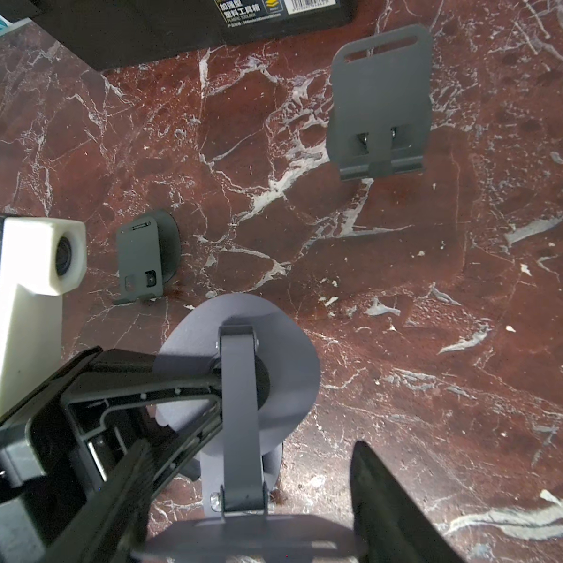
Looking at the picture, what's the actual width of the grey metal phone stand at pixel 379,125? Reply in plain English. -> Probably around 0.062 meters.
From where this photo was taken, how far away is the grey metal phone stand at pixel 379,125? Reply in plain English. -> Looks like 0.223 meters.
